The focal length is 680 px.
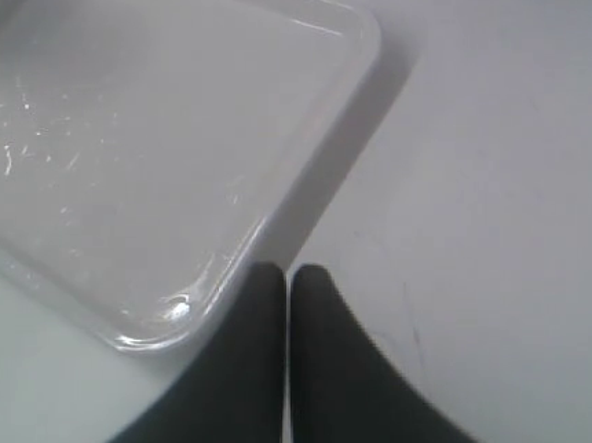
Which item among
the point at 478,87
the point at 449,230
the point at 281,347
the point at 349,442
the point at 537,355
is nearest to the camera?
the point at 349,442

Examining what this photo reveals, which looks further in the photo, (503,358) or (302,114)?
(302,114)

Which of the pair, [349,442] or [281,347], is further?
[281,347]

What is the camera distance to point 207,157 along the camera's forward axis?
0.297 m

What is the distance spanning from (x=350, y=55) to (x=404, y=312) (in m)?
0.122

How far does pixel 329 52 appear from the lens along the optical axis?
307 millimetres

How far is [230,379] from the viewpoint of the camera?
8.2 cm

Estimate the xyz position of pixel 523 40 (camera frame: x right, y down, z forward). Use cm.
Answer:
(9.7, -7.7, 28.8)

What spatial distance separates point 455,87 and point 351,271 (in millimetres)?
92

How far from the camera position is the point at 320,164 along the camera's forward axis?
0.282 m

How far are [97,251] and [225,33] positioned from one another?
0.123 m

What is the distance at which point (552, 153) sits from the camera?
10.29 inches

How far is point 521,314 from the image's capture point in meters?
0.238

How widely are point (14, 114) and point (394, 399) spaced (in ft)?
1.012

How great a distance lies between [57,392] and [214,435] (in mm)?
216

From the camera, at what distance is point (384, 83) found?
294mm

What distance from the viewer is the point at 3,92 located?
346 millimetres

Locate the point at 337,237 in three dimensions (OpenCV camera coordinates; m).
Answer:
(0.016, 0.006, 0.266)

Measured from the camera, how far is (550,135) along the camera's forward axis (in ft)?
0.869

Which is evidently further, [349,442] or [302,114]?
[302,114]

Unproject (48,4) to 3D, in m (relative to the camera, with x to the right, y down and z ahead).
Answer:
(-0.139, -0.122, 0.370)

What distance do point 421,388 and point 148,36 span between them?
218 millimetres

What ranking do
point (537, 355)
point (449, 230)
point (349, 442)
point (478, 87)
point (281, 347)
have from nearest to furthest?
1. point (349, 442)
2. point (281, 347)
3. point (537, 355)
4. point (449, 230)
5. point (478, 87)
